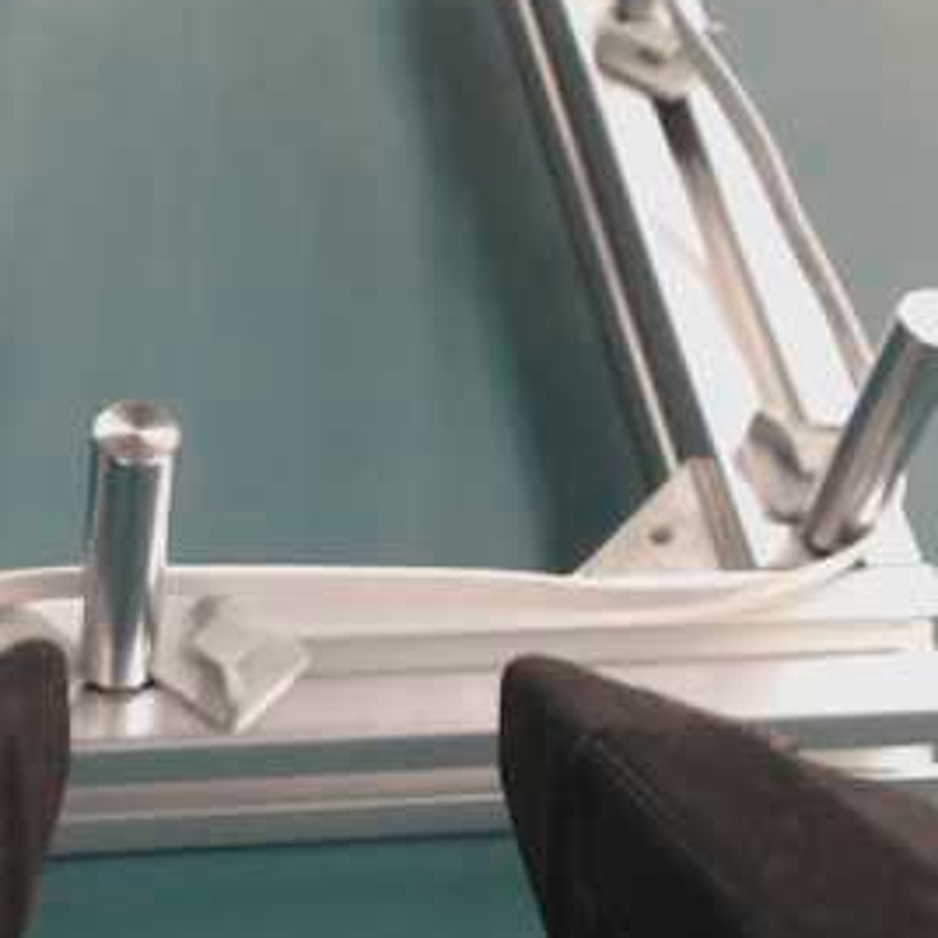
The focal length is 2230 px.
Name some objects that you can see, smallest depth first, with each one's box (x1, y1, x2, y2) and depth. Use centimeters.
- silver metal peg: [80, 399, 182, 693], 30.4 cm
- white cable: [172, 490, 903, 630], 36.5 cm

